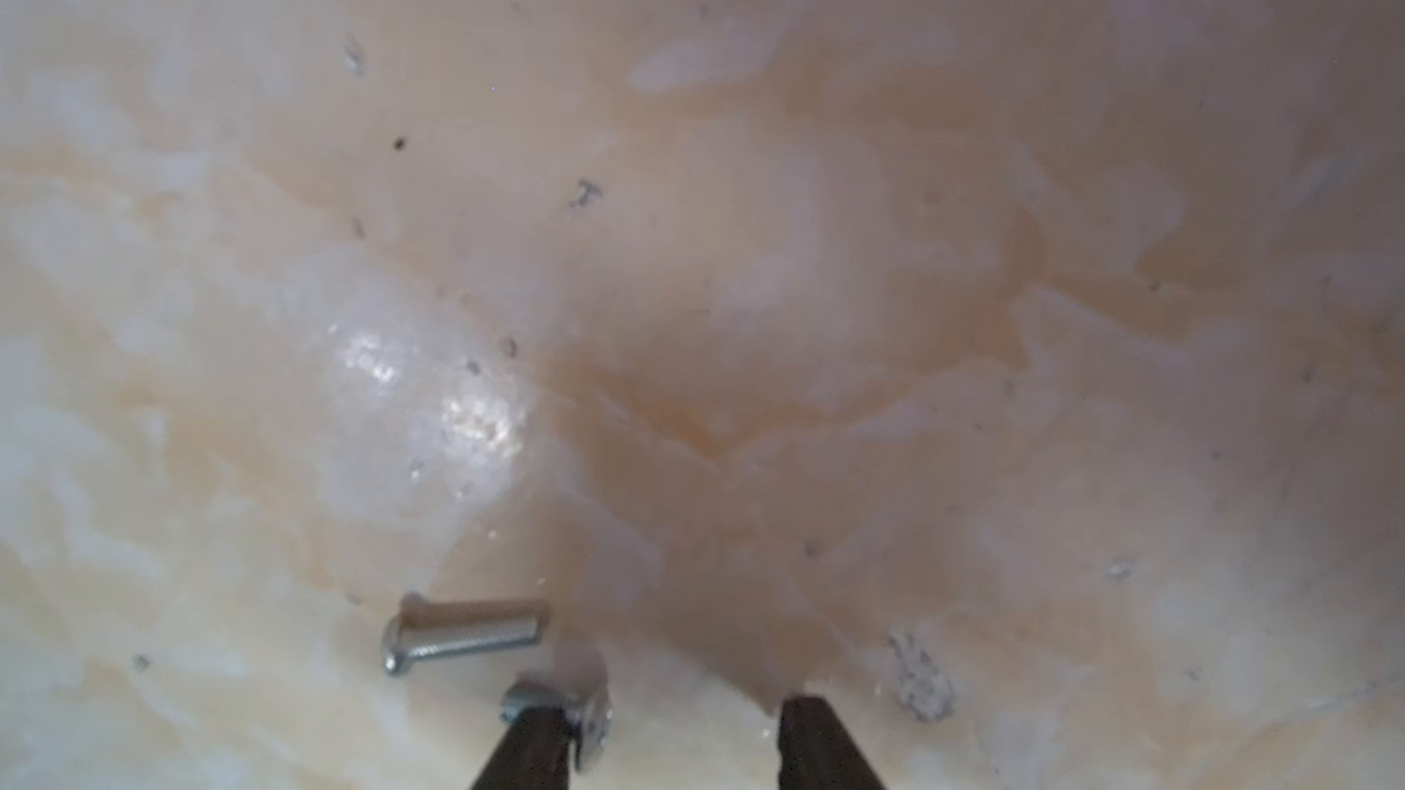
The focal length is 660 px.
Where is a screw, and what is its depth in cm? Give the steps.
Position in the image: (459, 627)
Endpoints: (383, 638), (542, 603)
Size in pixels = √((542 - 383)² + (638 - 603)²) = 163 px
Actual size ≈ 2.5 cm
Depth = focal length · actual size / size in pixels = 660 · 2.5 / 163 = 10.1 cm
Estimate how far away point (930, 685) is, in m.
0.101
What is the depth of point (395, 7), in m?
0.077
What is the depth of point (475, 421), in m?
0.091
